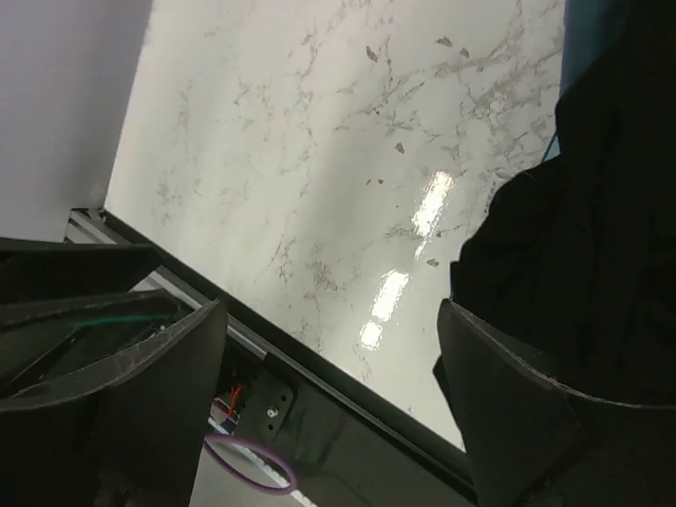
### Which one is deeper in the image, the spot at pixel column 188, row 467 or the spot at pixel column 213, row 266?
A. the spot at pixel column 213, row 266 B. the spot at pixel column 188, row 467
A.

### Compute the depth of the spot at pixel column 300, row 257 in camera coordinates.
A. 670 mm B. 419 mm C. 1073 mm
B.

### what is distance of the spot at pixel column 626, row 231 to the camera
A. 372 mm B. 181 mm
B.

